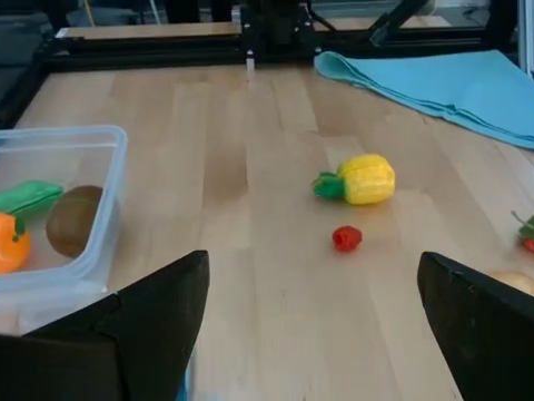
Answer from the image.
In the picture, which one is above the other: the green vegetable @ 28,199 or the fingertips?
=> The green vegetable @ 28,199 appears above the fingertips in the picture.
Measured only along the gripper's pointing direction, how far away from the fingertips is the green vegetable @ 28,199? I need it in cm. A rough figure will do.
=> It's 21 cm.
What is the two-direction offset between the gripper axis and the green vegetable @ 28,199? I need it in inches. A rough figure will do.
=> The gripper should go 10 in left and 2 in down.
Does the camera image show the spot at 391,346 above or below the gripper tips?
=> In the camera image, the spot at 391,346 is below the gripper tips.
